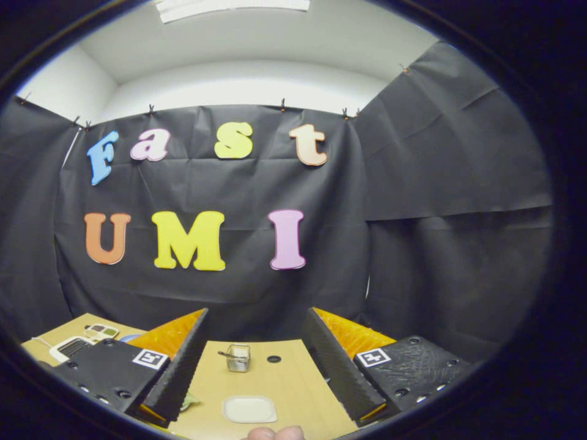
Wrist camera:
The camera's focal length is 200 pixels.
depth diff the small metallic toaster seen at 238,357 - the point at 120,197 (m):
-0.234
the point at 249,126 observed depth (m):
0.914
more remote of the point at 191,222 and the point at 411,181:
point at 191,222
